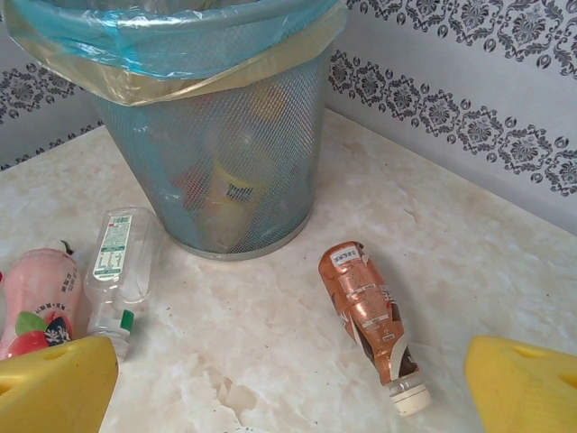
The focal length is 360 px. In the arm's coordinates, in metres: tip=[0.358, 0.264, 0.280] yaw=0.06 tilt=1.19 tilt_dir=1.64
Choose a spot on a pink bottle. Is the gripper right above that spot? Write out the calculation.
Pink bottle: at (42, 283)
Going straight down, the gripper lands: below the image
Gap right in the image ~ -0.246 m
Gap up in the image ~ 0.152 m
Image right, in the arm's axes = (cos(yaw), sin(yaw)) = (cos(0.06), sin(0.06)) = (0.998, 0.060)
Image up, in the arm's axes = (-sin(yaw), cos(yaw)) = (-0.060, 0.998)
Move = gap right * image right + gap up * image up = -0.246 * (0.998, 0.060) + 0.152 * (-0.060, 0.998) = (-0.255, 0.137) m
Target = tip + move = (0.358, 0.264) + (-0.255, 0.137) = (0.103, 0.401) m
Distance to move = sqrt((-0.255)**2 + 0.137**2) = 0.289 m
Lined up (within 0.02 m)? 0.289 >= 0.02, so no
